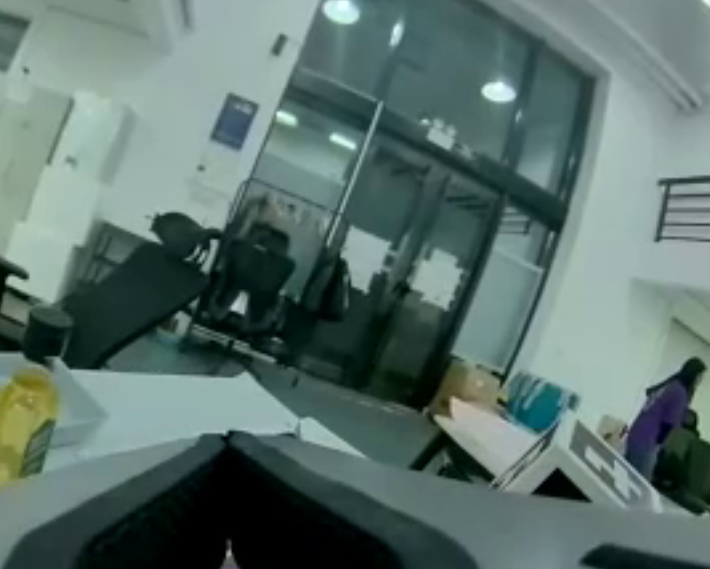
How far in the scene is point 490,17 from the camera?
4220 mm

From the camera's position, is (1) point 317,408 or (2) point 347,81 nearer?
(1) point 317,408

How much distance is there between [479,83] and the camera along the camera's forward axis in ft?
13.92

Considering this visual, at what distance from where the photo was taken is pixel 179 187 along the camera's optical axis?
3022 millimetres

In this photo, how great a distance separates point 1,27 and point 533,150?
5884 millimetres

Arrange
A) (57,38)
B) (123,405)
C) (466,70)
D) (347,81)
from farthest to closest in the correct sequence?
(466,70) > (347,81) > (57,38) > (123,405)

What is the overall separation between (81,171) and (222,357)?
1875mm

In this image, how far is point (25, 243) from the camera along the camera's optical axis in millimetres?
2229

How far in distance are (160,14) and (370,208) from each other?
2534 mm

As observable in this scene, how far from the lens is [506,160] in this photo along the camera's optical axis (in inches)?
175.36

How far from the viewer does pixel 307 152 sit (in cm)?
358.2

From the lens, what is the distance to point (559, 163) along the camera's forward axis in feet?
15.64

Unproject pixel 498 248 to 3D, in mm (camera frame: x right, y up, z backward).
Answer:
(1577, 370, -4565)

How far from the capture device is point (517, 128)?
4.48 metres

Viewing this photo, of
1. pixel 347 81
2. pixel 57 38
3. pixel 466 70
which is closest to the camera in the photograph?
pixel 57 38

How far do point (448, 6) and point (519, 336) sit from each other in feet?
12.23

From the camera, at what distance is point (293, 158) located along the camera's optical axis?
139.31 inches

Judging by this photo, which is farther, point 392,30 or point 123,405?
point 392,30

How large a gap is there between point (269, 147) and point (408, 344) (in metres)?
2.39

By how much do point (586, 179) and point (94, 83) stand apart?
5271mm

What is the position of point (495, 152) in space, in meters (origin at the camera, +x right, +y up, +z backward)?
(1.577, 1.380, -4.393)

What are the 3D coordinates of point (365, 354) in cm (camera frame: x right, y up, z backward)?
(11.6, -69.9, -412.5)

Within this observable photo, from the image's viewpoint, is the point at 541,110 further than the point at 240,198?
Yes
